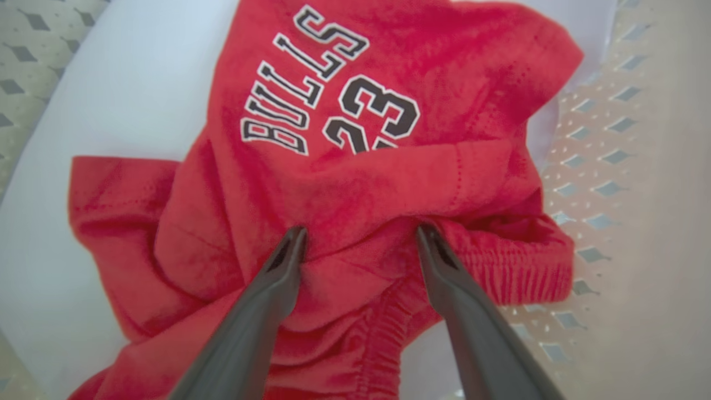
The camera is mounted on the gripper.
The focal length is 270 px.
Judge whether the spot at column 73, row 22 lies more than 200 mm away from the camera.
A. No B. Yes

A.

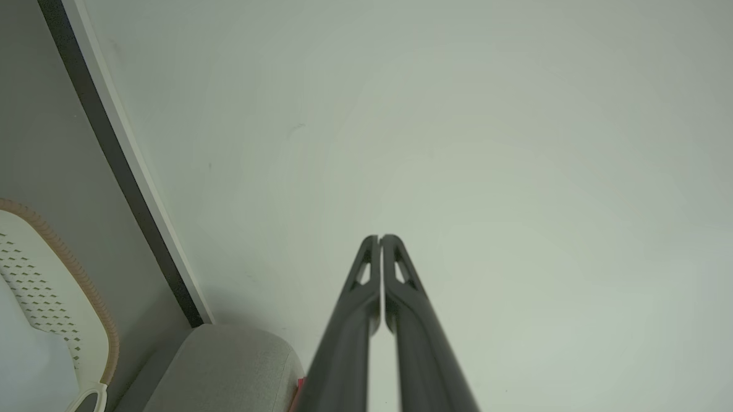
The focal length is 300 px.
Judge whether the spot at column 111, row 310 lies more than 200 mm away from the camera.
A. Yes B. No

A.

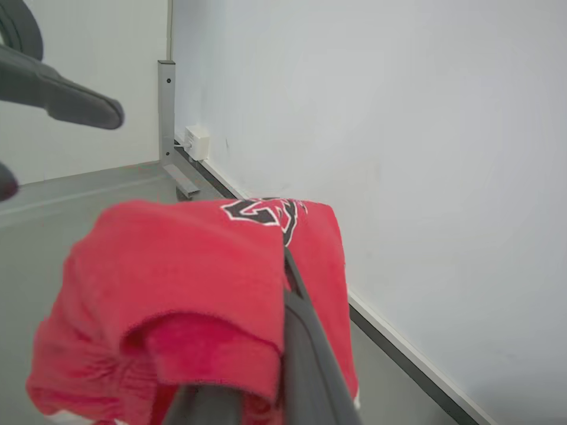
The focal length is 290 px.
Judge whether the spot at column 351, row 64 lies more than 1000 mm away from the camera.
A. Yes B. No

B.

